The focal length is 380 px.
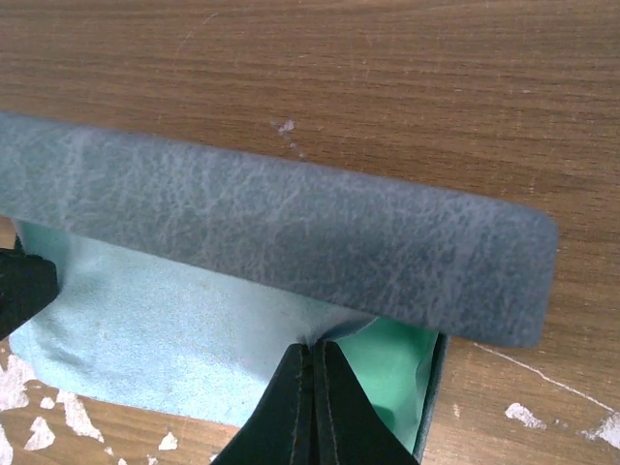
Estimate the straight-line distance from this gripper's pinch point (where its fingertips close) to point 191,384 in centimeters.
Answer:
3.9

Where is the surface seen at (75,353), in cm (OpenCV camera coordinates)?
(-7.2, 3.6, 11.4)

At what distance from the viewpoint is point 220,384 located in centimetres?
10.7

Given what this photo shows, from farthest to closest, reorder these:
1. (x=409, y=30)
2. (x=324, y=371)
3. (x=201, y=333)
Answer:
(x=409, y=30) > (x=201, y=333) > (x=324, y=371)

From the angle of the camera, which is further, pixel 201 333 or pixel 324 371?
pixel 201 333

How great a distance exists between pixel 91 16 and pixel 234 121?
0.08 metres

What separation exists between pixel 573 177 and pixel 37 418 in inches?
9.06

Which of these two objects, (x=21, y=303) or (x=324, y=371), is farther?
(x=21, y=303)

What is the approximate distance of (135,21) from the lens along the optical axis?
15.0 cm

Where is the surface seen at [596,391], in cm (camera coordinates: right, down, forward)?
(8.5, 4.7, 11.2)

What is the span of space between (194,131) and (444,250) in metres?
0.12

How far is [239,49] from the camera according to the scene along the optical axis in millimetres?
139

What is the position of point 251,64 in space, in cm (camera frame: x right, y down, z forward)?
(-2.2, -6.2, 13.8)

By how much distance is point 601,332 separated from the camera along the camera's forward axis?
111 mm

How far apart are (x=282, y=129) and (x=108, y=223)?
8.9 cm

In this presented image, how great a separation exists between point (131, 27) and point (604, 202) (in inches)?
7.06

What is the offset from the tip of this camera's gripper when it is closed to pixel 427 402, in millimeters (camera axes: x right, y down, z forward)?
(32, 15, 11)

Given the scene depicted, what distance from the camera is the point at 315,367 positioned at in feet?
0.26

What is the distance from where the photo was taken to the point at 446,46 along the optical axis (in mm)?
121

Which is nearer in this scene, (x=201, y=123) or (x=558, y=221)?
(x=558, y=221)

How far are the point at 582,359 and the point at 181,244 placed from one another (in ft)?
0.40

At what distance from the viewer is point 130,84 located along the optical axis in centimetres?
15.1

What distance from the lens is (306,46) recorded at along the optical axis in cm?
13.2

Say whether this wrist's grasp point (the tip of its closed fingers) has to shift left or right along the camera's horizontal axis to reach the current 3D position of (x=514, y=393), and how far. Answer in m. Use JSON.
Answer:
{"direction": "right", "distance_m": 0.063}

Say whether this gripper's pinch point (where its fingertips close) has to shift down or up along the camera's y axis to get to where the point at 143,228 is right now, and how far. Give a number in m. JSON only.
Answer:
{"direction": "up", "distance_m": 0.034}

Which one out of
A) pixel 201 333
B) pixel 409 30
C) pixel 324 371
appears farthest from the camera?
pixel 409 30

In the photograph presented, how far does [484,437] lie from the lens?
4.72 inches
